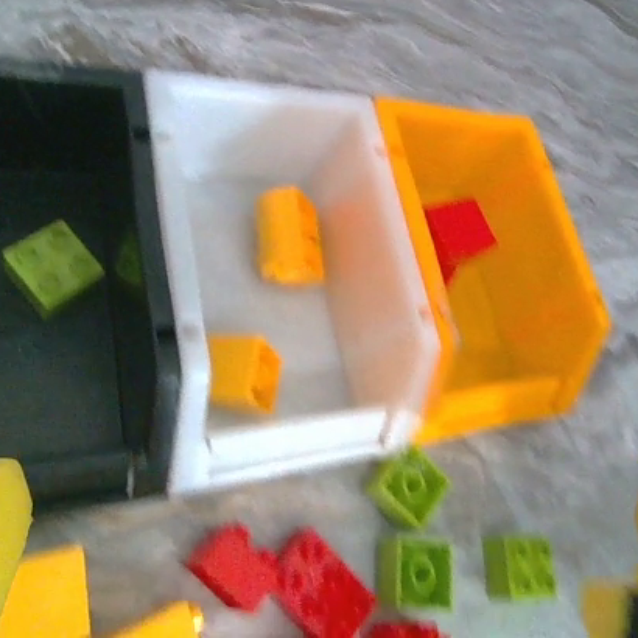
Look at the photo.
Does the TCP fall short of the white bin at (355,226) after 14 cm along its heading?
yes
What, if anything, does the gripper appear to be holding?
The gripper does not appear to be holding anything.
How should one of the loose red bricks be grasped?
Grip it firmly by opposite sides.
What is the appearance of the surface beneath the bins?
A gray, marble-patterned surface.
